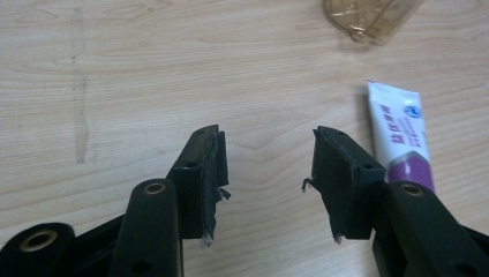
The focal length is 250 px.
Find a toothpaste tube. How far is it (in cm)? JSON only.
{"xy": [398, 122], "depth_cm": 18.0}
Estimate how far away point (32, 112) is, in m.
0.178
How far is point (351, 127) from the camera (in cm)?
19.2
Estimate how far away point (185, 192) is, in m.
0.075
